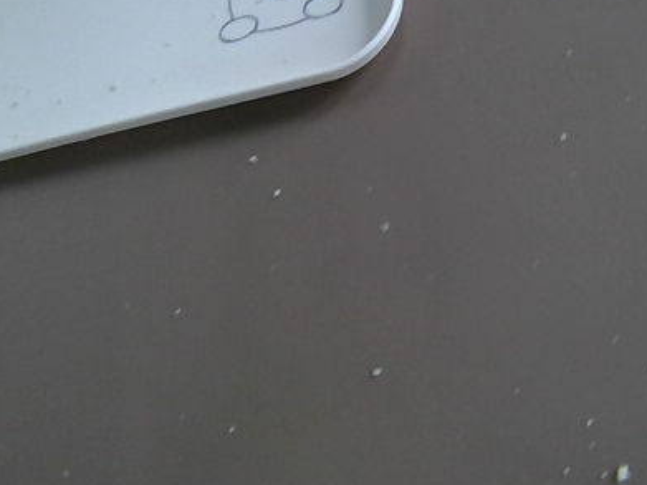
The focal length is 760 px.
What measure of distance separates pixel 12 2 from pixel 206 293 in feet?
0.685

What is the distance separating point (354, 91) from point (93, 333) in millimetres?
152

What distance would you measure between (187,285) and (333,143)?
0.085 metres

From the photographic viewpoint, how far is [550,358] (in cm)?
26.1

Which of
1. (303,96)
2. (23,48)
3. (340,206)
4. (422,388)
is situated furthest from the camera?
(23,48)

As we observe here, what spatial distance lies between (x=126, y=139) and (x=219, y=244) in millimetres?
76

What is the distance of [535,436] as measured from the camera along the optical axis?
256 mm

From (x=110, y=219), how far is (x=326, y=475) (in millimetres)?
152

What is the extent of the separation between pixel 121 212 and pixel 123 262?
24 millimetres

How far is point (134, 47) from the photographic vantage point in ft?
1.210

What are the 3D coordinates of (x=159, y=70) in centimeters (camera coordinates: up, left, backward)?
(8.0, 7.6, -35.9)

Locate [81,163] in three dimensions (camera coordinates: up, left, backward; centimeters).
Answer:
(3.7, 11.2, -36.3)

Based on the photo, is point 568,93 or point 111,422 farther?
point 111,422

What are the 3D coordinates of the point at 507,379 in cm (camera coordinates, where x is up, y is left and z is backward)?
(-4.8, -6.4, -26.4)

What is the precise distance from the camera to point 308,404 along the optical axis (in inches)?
11.38

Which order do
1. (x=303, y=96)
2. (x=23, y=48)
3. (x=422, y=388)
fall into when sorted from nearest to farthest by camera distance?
(x=422, y=388)
(x=303, y=96)
(x=23, y=48)

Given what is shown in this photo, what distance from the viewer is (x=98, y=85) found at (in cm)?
37.0

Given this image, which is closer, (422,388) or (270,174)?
(422,388)

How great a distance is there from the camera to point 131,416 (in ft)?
1.036

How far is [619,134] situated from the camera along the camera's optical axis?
27.3 centimetres

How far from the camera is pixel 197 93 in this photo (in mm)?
346

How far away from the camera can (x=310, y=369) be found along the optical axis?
293 millimetres

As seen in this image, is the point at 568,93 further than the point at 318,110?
No
